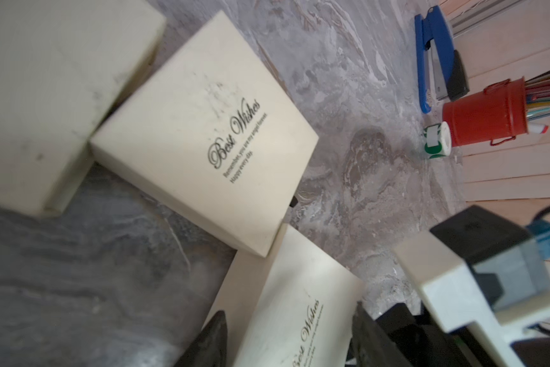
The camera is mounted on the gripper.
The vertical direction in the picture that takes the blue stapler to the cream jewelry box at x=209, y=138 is down.
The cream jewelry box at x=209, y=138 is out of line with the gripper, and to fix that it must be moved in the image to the right.
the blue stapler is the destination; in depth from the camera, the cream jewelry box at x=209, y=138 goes farther
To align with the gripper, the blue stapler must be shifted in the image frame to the left.
